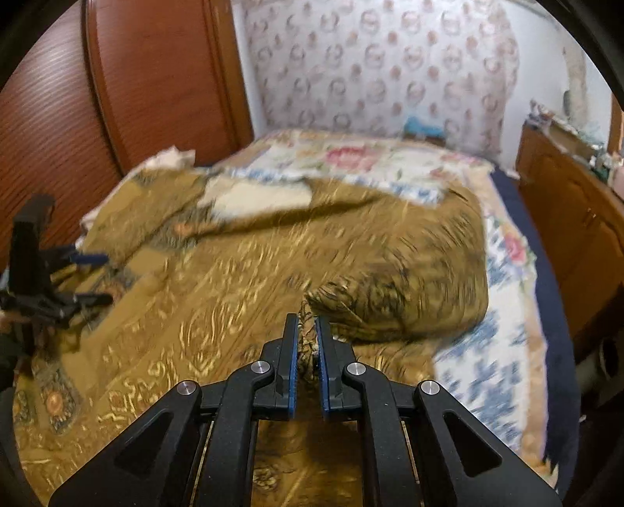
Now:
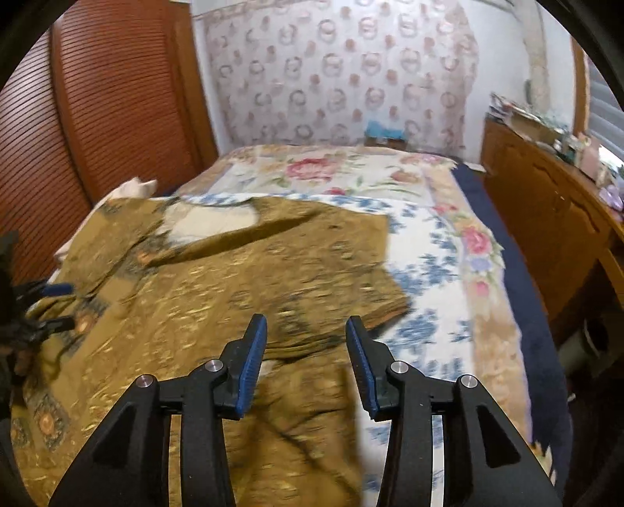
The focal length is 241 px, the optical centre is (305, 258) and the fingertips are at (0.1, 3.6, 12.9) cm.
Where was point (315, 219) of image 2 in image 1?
[375, 204]
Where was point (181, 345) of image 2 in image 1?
[224, 329]
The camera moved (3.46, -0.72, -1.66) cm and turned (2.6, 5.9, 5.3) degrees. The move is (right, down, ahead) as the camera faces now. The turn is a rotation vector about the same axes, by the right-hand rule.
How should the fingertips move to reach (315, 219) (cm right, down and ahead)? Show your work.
Match in image 1: (375, 204)
Lens distortion: too large to triangulate
Depth by eye ≈ 29.3 cm
Right of the camera = (x - centre x) * depth / focal length = (315 - 305) * 29.3 / 241 = 1.2 cm
Down from the camera = (y - centre y) * depth / focal length = (219 - 258) * 29.3 / 241 = -4.7 cm
Offset = (right, down, depth) - fingertips = (1.2, -4.7, 29.3) - (0.1, 3.6, 12.9) = (1.1, -8.3, 16.4) cm
If I closed now, would that point be between the fingertips? no
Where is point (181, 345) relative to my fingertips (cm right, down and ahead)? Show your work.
Match in image 1: (224, 329)
Lens distortion: too large to triangulate
Depth by eye ≈ 18.2 cm
Right of the camera ≈ -11.0 cm
Down from the camera ≈ 7.7 cm
Offset = (right, down, depth) - fingertips = (-11.0, 7.7, 18.2) - (0.1, 3.6, 12.9) = (-11.1, 4.1, 5.3) cm
If I closed now, would that point be between the fingertips? no
